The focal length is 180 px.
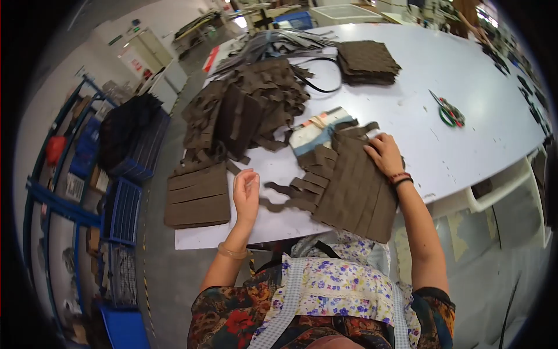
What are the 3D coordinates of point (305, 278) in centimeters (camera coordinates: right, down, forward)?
(3.1, 16.0, 27.7)

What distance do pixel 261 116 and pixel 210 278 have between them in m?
0.430

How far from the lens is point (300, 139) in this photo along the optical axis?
1.635 ft

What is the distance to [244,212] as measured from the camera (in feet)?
1.205

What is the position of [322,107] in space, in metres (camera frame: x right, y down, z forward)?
(0.113, -0.254, 0.529)

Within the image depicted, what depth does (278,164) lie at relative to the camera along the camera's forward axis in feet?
1.652

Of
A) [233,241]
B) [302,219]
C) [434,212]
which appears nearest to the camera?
[233,241]

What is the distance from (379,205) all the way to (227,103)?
51.3 cm

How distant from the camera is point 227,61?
0.869 m

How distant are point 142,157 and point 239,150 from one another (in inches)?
83.10

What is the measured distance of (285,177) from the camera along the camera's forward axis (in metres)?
0.493

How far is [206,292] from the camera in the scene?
0.295 metres

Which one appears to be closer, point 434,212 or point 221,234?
point 221,234

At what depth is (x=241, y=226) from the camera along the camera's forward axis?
37.2 cm

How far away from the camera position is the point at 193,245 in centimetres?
47.6

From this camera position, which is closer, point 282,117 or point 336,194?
point 336,194

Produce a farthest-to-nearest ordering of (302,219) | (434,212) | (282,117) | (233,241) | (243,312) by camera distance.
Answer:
1. (434,212)
2. (282,117)
3. (302,219)
4. (233,241)
5. (243,312)

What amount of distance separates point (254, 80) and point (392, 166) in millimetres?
459

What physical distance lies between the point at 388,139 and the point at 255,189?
34.5 centimetres

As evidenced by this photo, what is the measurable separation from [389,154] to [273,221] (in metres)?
0.326

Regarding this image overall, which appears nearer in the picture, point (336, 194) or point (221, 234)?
point (336, 194)

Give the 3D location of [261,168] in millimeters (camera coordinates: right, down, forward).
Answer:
(-74, -50, 512)

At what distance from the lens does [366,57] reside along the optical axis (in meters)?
0.476
